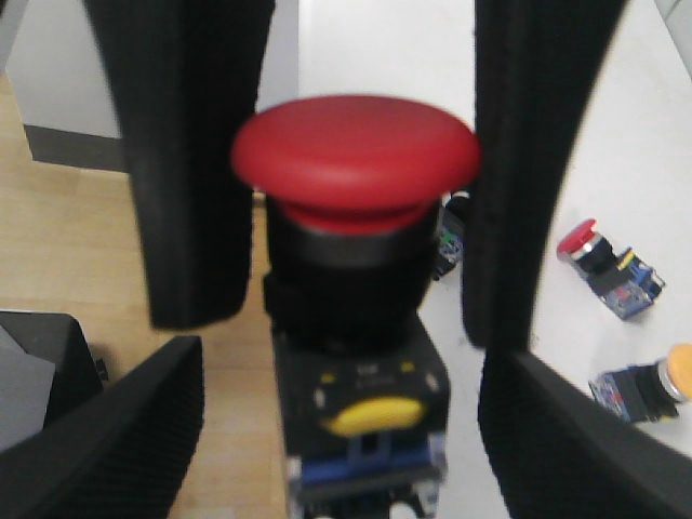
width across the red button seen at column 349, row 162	3.5 cm
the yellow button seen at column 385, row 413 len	1.7 cm
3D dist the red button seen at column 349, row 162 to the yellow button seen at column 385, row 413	4.2 cm
